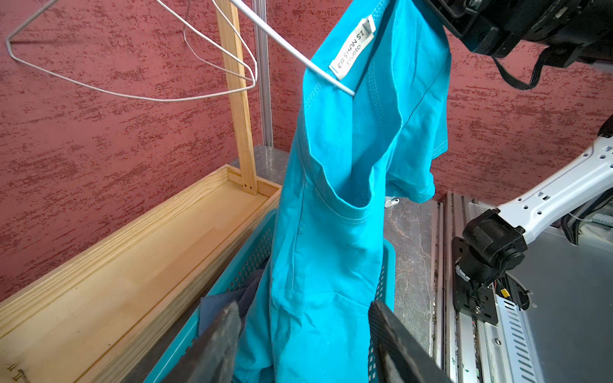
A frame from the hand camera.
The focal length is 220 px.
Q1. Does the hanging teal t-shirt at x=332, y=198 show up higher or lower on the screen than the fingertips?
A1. higher

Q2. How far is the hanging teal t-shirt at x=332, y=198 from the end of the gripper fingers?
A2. approx. 103 mm

